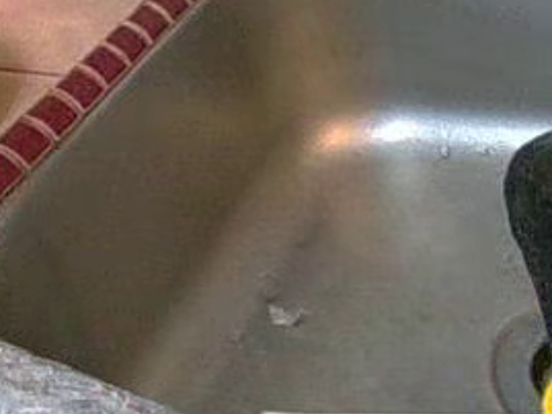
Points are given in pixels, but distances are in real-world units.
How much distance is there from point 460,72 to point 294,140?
0.099 m

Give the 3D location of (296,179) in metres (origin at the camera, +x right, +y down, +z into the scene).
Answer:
(0.011, -0.017, 0.479)

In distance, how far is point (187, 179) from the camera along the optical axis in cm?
41.0

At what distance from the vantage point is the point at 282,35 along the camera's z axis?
45.0cm

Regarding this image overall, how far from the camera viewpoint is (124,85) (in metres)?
0.361

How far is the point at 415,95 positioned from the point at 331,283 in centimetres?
12.3

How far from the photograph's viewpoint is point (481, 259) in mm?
436

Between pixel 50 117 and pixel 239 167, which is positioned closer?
pixel 50 117

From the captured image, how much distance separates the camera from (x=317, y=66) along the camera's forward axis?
0.469 meters

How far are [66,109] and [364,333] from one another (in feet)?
0.604

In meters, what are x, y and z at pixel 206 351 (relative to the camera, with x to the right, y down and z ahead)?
(-0.036, 0.070, 0.417)

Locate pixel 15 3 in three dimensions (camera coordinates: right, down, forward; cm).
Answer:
(-13.9, -10.9, 41.8)

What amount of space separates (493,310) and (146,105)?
19.1 centimetres

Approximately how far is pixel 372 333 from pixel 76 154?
0.566ft

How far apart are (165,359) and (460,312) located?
0.472 ft

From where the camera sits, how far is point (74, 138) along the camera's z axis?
1.102 feet

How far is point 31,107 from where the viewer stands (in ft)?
1.086

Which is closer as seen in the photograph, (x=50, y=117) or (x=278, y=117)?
(x=50, y=117)

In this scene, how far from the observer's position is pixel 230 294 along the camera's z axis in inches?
17.14

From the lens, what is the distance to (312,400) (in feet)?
1.305
